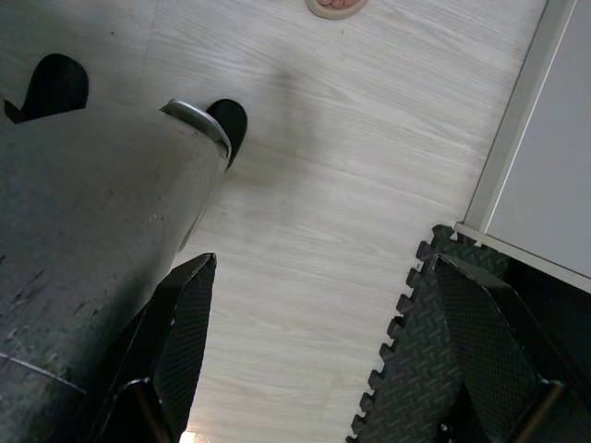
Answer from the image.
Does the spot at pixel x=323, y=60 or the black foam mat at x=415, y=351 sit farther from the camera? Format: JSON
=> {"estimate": "black foam mat at x=415, y=351"}
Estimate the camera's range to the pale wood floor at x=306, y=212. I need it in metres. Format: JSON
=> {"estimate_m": 0.618}
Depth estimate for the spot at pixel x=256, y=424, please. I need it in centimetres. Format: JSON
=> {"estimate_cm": 70.7}
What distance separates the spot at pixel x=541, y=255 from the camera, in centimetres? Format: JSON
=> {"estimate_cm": 48.7}
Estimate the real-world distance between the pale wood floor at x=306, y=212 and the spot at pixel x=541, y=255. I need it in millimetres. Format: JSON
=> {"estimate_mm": 336}
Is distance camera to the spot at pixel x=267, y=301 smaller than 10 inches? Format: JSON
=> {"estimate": false}
